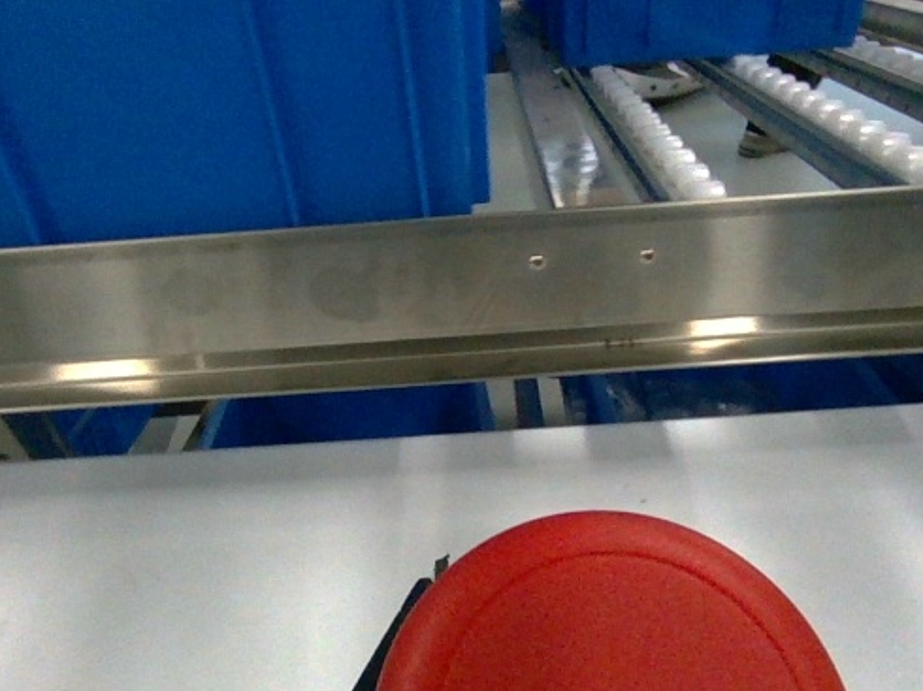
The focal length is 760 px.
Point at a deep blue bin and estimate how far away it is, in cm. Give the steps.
Location: (601, 16)
Opposite edges: (543, 17), (859, 17)
Size in the image = 859 − 543 = 316 px
Real size ≈ 34.4 cm
Depth = focal length × real size / size in the image = 760 × 34.4 / 316 = 82.7 cm
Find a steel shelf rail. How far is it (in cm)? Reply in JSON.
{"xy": [906, 270], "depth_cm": 39.7}
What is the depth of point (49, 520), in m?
0.51
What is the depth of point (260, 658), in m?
0.42
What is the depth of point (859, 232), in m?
0.39
